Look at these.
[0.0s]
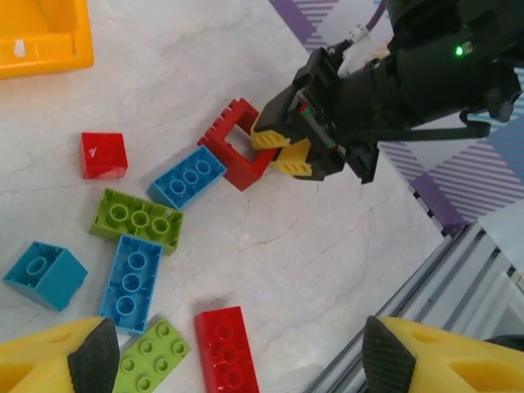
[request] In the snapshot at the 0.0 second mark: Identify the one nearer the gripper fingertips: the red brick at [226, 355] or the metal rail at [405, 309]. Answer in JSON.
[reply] {"answer": "red brick"}
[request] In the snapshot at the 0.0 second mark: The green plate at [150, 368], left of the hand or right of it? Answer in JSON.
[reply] {"answer": "left"}
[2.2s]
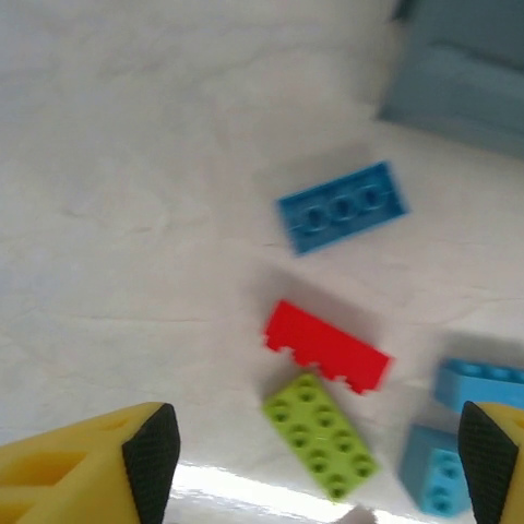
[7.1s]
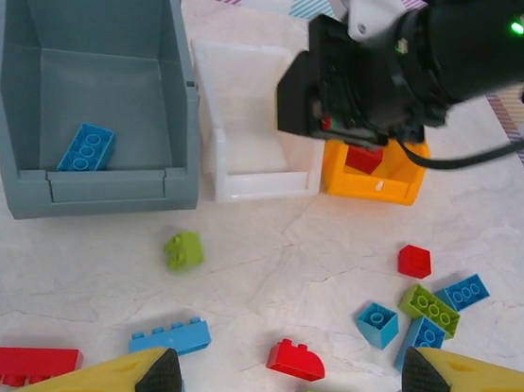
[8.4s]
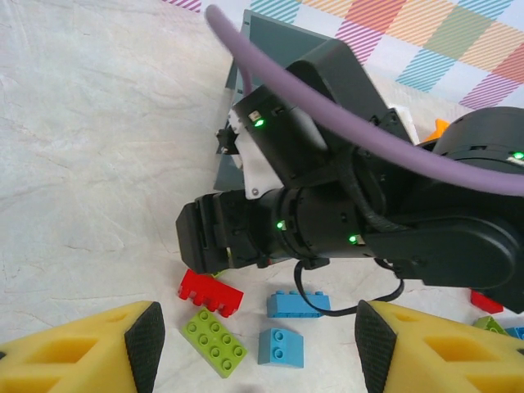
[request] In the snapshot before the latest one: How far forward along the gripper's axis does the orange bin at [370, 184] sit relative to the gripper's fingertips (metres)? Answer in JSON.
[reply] {"answer_m": 0.36}
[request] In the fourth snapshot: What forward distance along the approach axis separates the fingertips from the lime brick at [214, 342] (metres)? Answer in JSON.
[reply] {"answer_m": 0.15}
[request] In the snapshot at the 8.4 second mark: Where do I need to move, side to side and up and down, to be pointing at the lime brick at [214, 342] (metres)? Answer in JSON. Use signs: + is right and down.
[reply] {"right_m": -0.04, "down_m": 0.19}
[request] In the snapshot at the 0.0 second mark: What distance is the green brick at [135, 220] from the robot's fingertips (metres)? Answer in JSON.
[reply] {"answer_m": 0.22}
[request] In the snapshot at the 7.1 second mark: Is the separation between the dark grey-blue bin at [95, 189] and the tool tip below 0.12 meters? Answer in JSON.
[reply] {"answer": false}
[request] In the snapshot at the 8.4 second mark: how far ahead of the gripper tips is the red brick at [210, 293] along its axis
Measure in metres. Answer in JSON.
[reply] {"answer_m": 0.18}
